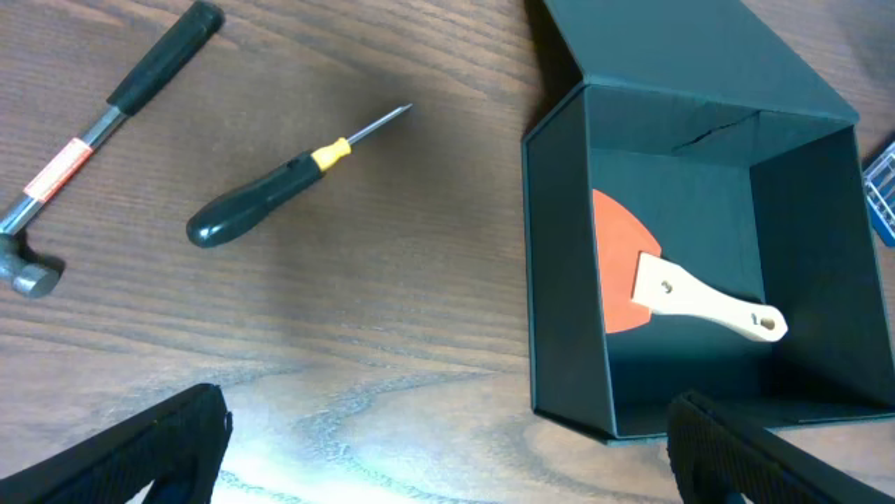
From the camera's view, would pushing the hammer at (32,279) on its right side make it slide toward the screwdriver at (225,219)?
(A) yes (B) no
B
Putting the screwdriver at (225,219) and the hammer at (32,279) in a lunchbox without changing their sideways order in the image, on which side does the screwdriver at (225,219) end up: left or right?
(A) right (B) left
A
